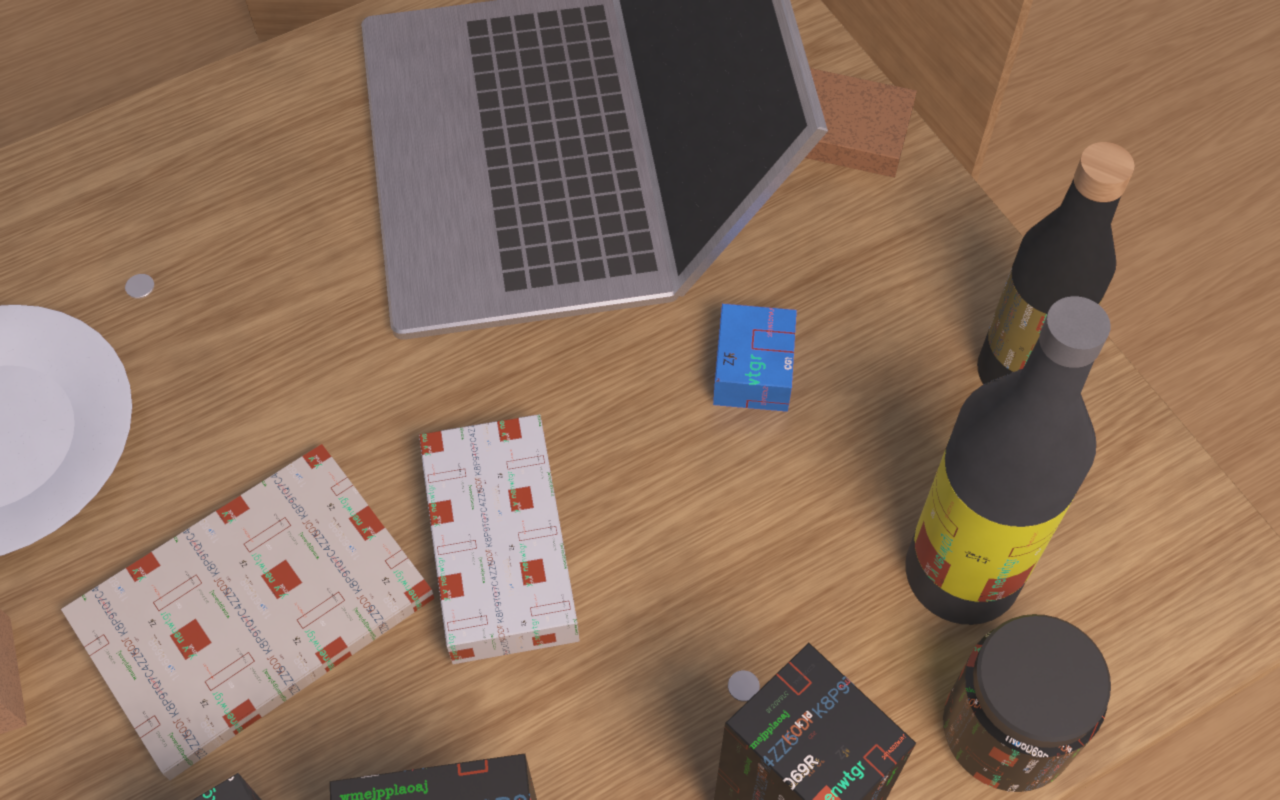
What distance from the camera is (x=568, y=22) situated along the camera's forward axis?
3.930 feet

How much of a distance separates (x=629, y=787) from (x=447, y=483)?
22.6 centimetres

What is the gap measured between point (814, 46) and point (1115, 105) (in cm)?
99.4

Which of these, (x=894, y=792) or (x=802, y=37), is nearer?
(x=894, y=792)

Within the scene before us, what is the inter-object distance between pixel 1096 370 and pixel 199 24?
1.52 meters

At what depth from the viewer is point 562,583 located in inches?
36.91

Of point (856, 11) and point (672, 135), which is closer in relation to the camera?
point (672, 135)

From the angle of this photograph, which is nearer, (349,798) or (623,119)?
(349,798)

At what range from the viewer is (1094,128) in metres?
2.03

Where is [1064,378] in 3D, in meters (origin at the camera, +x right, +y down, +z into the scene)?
(0.208, -0.011, 0.733)

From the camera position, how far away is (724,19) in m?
1.05

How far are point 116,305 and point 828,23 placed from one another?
59.7cm

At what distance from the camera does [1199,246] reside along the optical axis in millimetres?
1930

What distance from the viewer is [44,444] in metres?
1.02

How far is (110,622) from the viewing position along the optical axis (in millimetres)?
945

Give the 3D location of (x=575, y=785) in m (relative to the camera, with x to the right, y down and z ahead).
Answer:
(-0.039, 0.234, 0.909)

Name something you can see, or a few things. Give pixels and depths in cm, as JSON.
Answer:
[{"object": "coin", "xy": [139, 286], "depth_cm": 108.8}]

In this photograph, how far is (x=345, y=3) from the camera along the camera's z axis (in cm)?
204.0
